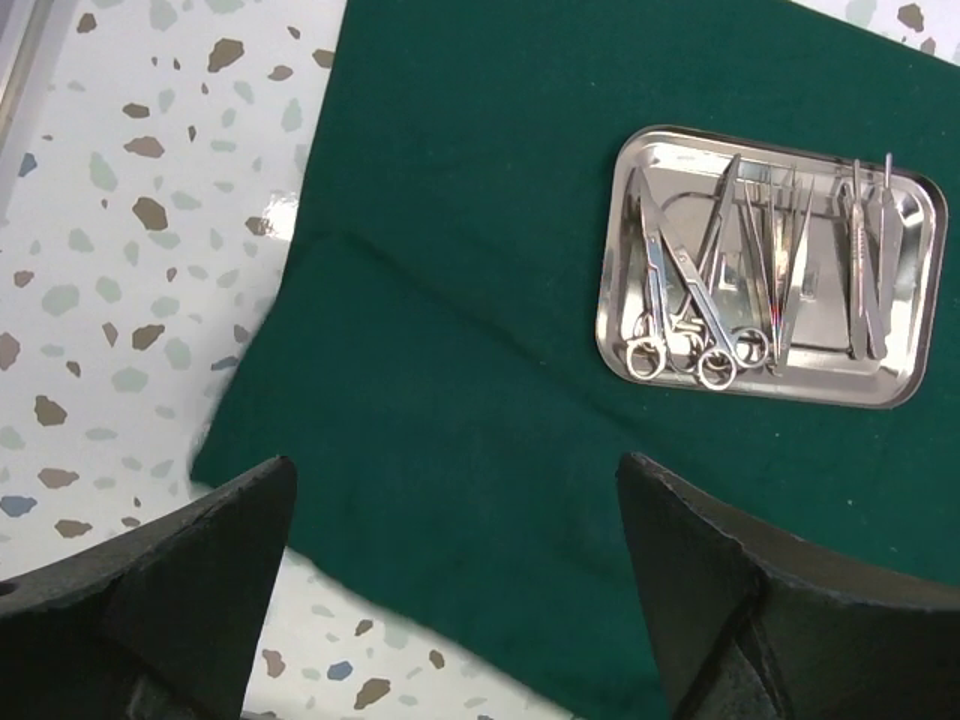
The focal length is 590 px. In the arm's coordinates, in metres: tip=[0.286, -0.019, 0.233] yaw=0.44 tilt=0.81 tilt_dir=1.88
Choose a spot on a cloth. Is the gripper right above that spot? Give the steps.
Cloth: pixel (431, 381)
Spot straight below the gripper: (422, 388)
Gap right in the picture ~ 0.006 m
Gap up in the picture ~ 0.005 m
Picture right, in the arm's axes = (cos(yaw), sin(yaw)) = (cos(0.44), sin(0.44)) = (0.905, 0.426)
Picture up, in the arm's axes = (-sin(yaw), cos(yaw)) = (-0.426, 0.905)
Move = gap right * picture right + gap up * picture up = 0.006 * (0.905, 0.426) + 0.005 * (-0.426, 0.905) = (0.003, 0.007) m
New position = tip + move = (0.286, -0.019) + (0.003, 0.007) = (0.289, -0.012) m
Distance to move = sqrt(0.003**2 + 0.007**2) = 0.008 m
Lined up (within 0.02 m)? 0.008 < 0.02, so yes
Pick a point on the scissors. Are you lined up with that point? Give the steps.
Scissors: pixel (722, 360)
Spot straight below the gripper: (422, 388)
Gap right in the picture ~ 0.201 m
Gap up in the picture ~ 0.019 m
Picture right, in the arm's axes = (cos(yaw), sin(yaw)) = (cos(0.44), sin(0.44)) = (0.905, 0.426)
Picture up, in the arm's axes = (-sin(yaw), cos(yaw)) = (-0.426, 0.905)
Move = gap right * picture right + gap up * picture up = 0.201 * (0.905, 0.426) + 0.019 * (-0.426, 0.905) = (0.174, 0.103) m
New position = tip + move = (0.286, -0.019) + (0.174, 0.103) = (0.460, 0.084) m
Distance to move = sqrt(0.174**2 + 0.103**2) = 0.202 m
Lined up (within 0.02 m)? 0.202 >= 0.02, so no
